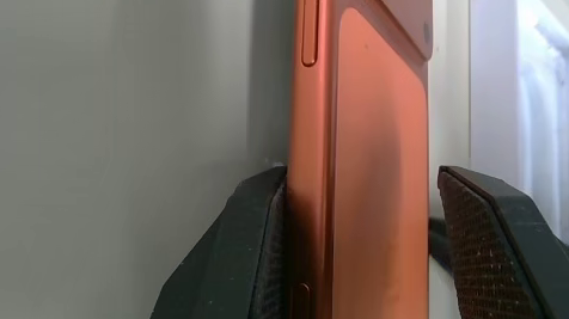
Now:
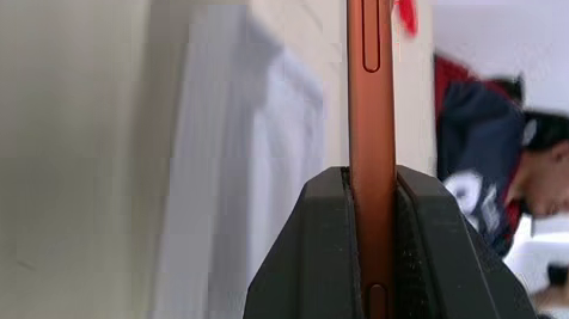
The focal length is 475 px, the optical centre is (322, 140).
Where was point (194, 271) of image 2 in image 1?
hidden
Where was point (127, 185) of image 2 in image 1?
[440, 143]
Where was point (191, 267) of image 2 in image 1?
hidden
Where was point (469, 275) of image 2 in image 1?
on the gripper
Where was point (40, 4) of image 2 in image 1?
hidden
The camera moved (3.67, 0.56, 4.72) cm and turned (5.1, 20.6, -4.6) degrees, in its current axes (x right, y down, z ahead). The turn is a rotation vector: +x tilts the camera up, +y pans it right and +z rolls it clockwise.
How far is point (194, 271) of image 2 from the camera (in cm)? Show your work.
In image 1: hidden, so can't triangulate
Depth ≈ 15.7 cm
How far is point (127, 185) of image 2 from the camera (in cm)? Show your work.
In image 1: (440, 143)
Lens distortion: small
Without the rotation = (440, 143) rotated by (-5.1, -20.6, 4.6) degrees = (265, 188)
Shift in x = 265 - 127 = 138 px
Pixels from centre = 265 - 322 = -57 px
Depth = (focal length * move right - pixels from centre * move ahead) / shift = (475 * 3.67 - (-57) * 4.72) / 138 = (1743.25 - (-269.04)) / 138 = 2012.29 / 138 = 14.6 cm
